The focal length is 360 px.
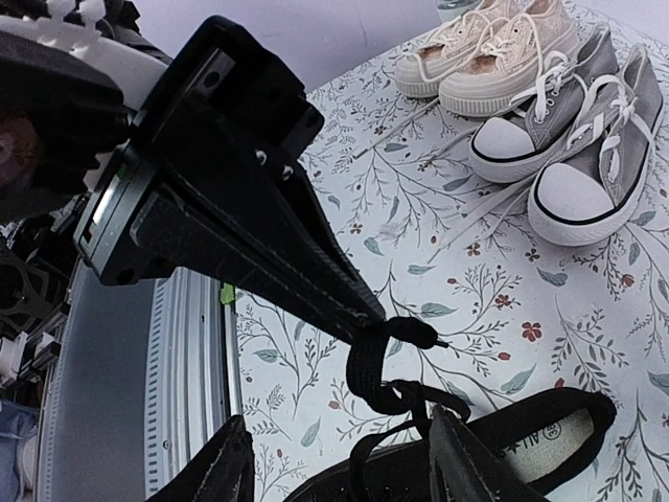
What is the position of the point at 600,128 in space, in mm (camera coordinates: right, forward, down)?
(226, 235, -103)

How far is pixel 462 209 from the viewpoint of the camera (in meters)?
0.328

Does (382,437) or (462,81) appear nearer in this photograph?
(382,437)

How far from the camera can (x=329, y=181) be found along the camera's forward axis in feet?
1.494

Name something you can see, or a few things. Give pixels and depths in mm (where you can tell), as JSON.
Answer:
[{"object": "metal rail", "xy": [193, 356], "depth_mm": 402}, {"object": "black lace", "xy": [371, 361]}]

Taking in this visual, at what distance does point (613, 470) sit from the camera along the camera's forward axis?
15.7 cm

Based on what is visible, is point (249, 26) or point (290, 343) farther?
point (249, 26)

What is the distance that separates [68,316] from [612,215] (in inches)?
39.03

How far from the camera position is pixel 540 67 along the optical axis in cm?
32.9

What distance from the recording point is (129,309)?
0.534m

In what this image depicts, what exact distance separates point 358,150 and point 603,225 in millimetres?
321

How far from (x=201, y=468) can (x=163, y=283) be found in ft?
1.683

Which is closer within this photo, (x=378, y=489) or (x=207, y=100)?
(x=207, y=100)

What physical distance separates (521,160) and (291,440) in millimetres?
330

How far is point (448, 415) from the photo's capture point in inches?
3.38

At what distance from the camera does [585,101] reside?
264 millimetres

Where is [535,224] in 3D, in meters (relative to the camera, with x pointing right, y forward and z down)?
(0.160, 0.255, -0.020)

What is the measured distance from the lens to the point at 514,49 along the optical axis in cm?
34.7
